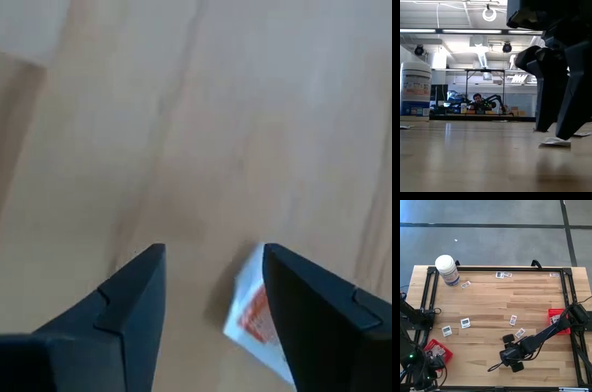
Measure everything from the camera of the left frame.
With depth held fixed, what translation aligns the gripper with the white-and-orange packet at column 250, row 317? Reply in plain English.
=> Move the gripper 1.3 centimeters right and 3.1 centimeters down.
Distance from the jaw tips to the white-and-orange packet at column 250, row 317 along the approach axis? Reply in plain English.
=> Around 1.0 centimeters forward.
